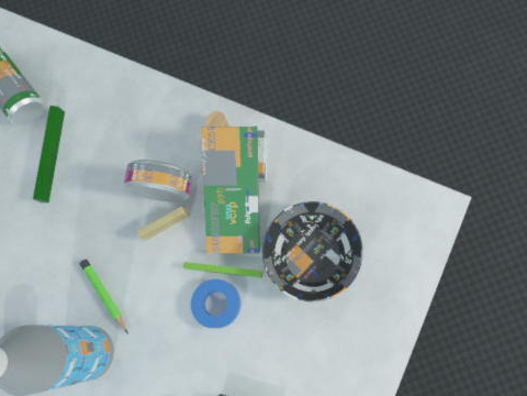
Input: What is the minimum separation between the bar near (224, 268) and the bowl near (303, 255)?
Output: 2.0 cm.
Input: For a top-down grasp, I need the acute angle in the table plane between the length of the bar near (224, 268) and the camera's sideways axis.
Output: 8°.
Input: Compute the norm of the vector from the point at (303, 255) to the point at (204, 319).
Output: 15.1 cm.
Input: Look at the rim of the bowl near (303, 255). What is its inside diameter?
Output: 12.1 cm.
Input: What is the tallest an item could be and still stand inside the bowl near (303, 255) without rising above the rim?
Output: 4.6 cm.
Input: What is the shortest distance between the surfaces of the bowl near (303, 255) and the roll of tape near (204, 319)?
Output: 5.4 cm.
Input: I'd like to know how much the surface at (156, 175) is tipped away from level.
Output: 15°.
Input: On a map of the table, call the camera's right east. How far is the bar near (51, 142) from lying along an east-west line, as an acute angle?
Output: 86°.
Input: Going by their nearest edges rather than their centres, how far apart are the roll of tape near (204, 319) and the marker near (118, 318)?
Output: 8.9 cm.
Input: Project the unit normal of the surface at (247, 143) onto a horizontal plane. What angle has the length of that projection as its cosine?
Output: 63°.
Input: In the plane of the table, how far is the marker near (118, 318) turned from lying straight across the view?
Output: 55°.
